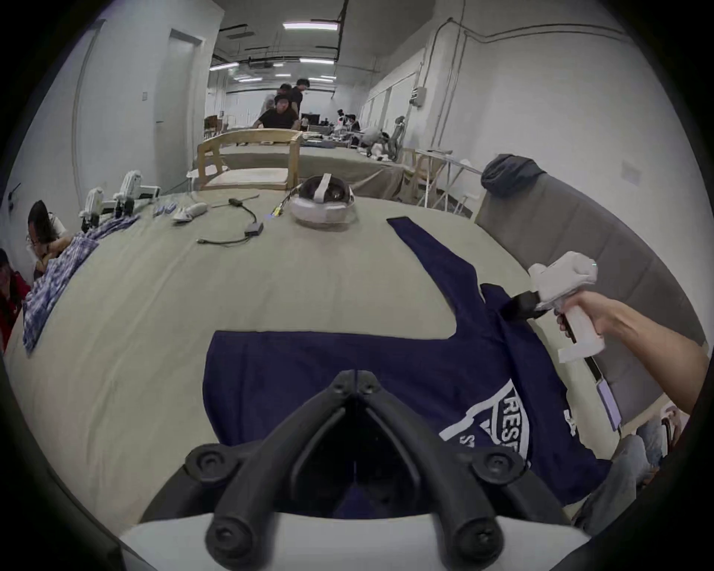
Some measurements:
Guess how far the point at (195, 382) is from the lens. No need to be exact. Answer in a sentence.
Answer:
The point at (195, 382) is at a depth of 201 mm.
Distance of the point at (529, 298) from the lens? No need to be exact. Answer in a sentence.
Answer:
The distance between the lens and the point at (529, 298) is 325 mm.
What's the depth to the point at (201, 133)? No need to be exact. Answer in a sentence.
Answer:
The z-distance from the camera to the point at (201, 133) is 2155 mm.
